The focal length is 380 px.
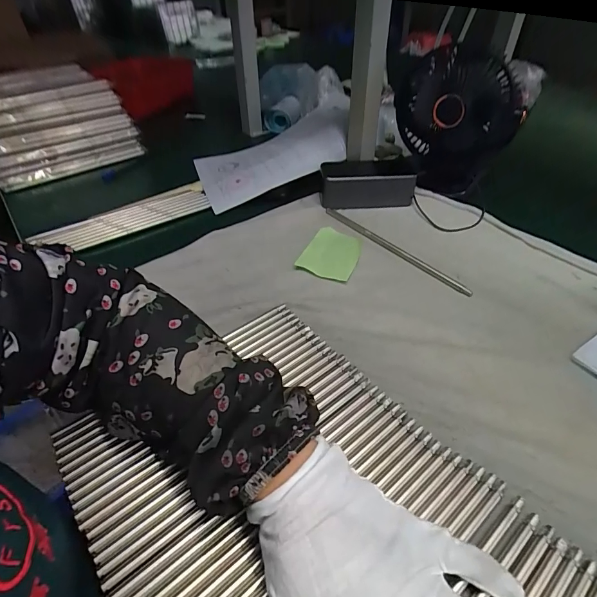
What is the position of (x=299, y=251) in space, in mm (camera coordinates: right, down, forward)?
(1, -58, 467)

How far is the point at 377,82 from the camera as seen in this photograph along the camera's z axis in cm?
50.8

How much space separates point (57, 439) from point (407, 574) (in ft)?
0.86

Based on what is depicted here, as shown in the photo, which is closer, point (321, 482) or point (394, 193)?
point (321, 482)

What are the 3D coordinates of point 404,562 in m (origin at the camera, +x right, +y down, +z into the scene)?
(0.058, 0.144, 0.207)

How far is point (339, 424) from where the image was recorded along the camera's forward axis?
0.983 feet

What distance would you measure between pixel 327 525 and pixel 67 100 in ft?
2.74

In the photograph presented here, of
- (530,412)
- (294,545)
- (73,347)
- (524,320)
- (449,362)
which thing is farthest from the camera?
(524,320)

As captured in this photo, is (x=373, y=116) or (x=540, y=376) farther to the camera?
(x=373, y=116)

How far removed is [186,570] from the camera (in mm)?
230

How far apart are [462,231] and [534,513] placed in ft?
1.16

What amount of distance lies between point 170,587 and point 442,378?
0.827ft

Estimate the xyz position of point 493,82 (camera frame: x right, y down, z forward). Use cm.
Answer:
(25.0, -27.8, 48.9)

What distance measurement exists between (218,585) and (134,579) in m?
0.05

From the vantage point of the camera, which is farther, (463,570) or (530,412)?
(530,412)

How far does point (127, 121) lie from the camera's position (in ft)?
2.31

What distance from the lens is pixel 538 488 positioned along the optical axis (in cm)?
26.6

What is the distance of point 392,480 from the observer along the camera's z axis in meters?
0.27

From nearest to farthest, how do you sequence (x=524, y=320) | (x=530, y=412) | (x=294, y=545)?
1. (x=294, y=545)
2. (x=530, y=412)
3. (x=524, y=320)

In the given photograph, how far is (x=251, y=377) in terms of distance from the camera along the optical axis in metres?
0.24

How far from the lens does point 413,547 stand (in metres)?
0.22

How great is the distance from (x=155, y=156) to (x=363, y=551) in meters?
0.73

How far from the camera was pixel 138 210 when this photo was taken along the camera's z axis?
1.799 ft
